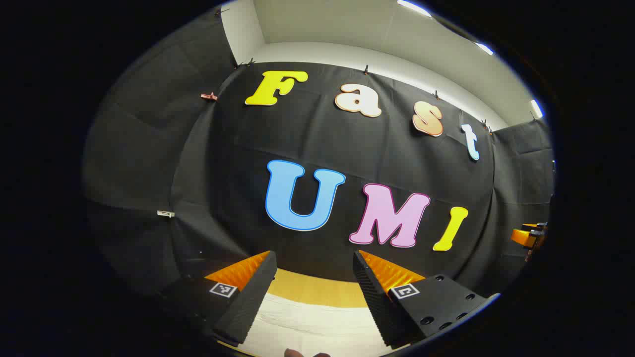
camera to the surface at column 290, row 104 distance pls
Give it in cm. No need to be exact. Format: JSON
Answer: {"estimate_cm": 62}
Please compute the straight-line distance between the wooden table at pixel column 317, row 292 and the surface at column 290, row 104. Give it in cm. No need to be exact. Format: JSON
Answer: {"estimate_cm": 99}
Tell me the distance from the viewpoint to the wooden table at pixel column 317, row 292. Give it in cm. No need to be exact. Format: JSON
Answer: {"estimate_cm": 57}
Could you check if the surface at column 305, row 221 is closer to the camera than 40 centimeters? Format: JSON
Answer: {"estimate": false}
